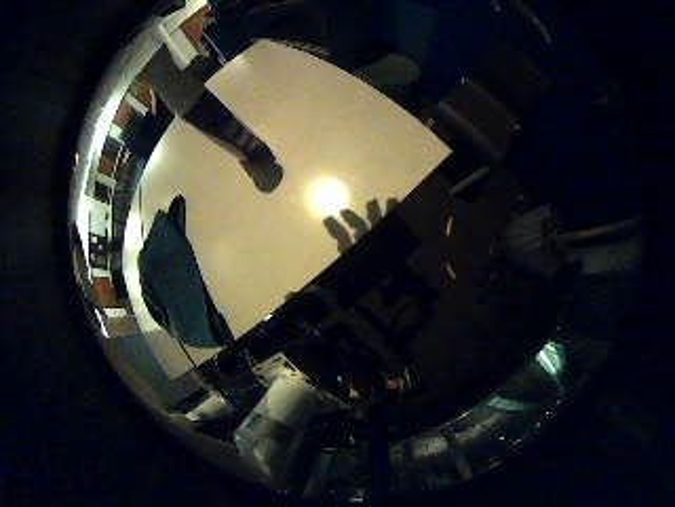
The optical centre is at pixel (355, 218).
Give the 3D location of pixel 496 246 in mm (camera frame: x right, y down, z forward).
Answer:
(1184, 257, 1029)

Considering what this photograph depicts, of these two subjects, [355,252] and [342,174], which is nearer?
[342,174]

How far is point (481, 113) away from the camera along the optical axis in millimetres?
604

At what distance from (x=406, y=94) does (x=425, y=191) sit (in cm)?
70.3

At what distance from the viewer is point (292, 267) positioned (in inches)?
8.45

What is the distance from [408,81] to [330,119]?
0.92 metres

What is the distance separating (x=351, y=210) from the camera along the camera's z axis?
0.22 metres

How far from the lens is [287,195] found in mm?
231

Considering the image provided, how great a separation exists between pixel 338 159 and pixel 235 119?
0.16 metres

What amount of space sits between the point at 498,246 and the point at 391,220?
39.04 inches

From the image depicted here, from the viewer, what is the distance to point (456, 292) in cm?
97.6

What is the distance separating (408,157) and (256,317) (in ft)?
1.18

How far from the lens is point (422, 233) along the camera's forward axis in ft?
3.46

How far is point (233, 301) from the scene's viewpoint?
21.1cm

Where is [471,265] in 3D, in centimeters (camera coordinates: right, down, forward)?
(89.2, 38.3, 101.6)

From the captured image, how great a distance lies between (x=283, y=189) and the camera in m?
0.23

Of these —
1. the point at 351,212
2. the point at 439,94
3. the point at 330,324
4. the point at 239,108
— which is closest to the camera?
the point at 351,212

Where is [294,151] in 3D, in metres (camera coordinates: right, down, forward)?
(-0.103, -0.107, 0.242)

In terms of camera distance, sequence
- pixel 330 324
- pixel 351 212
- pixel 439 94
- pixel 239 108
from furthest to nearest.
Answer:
1. pixel 439 94
2. pixel 330 324
3. pixel 239 108
4. pixel 351 212

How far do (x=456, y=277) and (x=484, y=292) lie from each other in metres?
0.33

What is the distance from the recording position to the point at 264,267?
0.22 m

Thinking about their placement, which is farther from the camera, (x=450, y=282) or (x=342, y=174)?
(x=450, y=282)

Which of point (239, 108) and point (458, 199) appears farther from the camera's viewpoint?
point (458, 199)
